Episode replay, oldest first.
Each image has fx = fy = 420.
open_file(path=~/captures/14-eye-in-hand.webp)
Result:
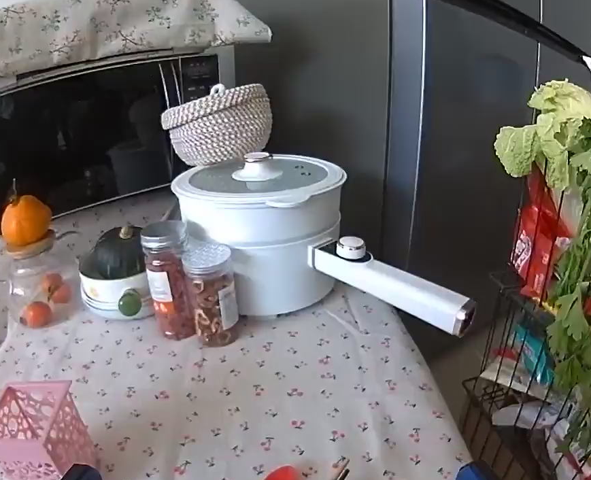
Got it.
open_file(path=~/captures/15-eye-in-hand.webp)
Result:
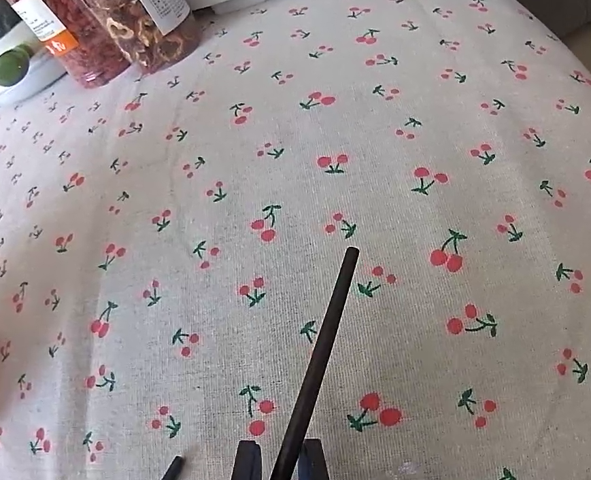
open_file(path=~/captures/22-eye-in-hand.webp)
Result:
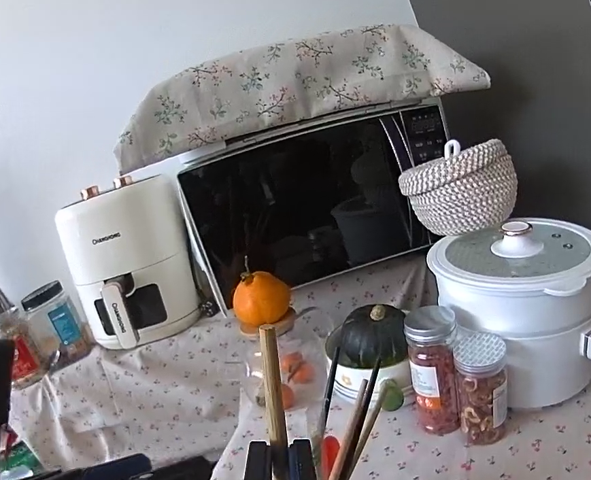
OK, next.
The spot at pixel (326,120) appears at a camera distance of 25.6 inches.
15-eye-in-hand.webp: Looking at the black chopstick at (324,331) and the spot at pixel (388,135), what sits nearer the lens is the black chopstick at (324,331).
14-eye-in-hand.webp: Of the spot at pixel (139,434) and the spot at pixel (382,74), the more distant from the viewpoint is the spot at pixel (382,74).
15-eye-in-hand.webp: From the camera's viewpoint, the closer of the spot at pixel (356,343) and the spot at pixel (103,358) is the spot at pixel (356,343).
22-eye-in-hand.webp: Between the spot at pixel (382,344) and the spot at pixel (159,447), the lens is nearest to the spot at pixel (382,344).
